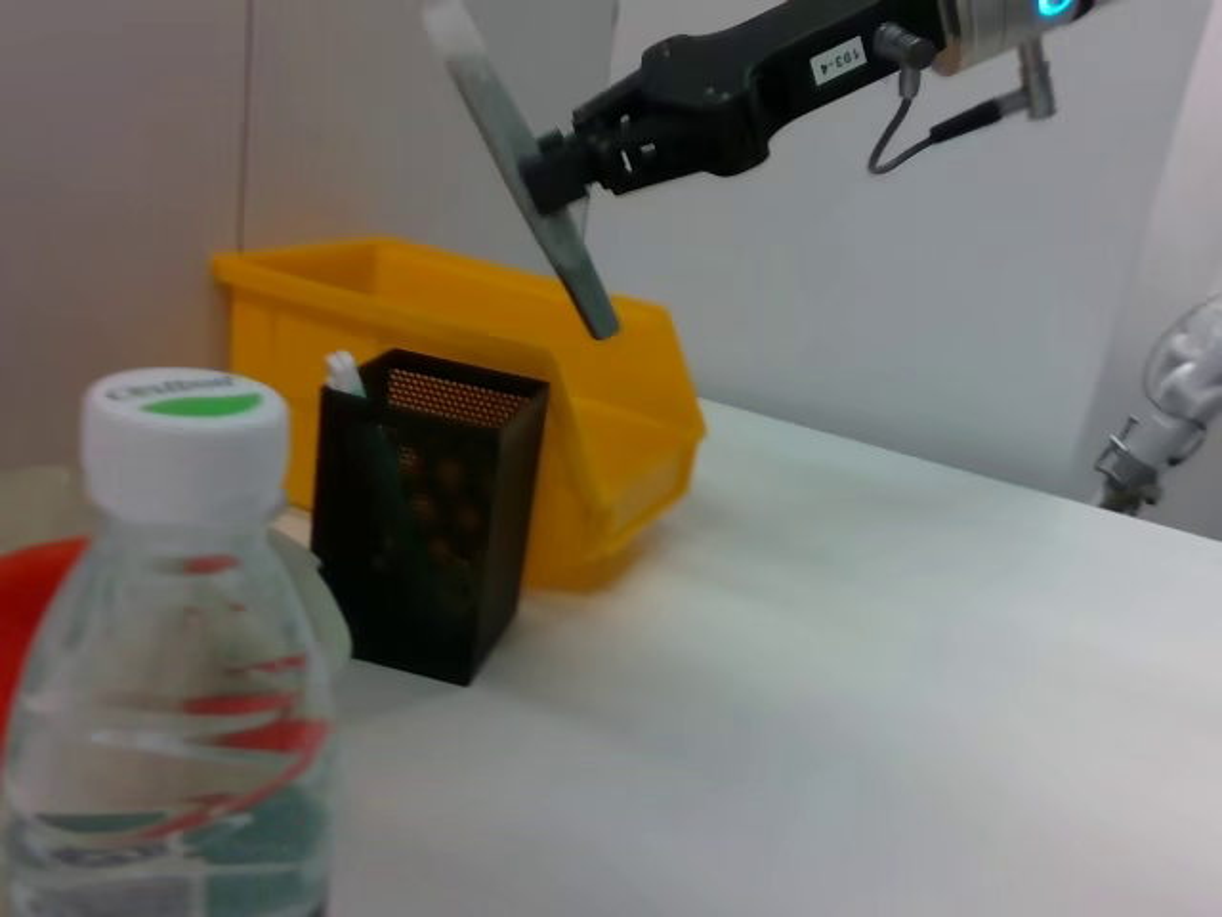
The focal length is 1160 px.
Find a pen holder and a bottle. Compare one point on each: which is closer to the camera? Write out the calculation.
Pen holder: at (426, 459), depth ≈ 43.0 cm
Bottle: at (167, 763), depth ≈ 19.1 cm
Depths: 19.1 < 43.0
Answer: bottle
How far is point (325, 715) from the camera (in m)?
0.216
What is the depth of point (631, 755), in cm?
43.3
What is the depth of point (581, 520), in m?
0.516
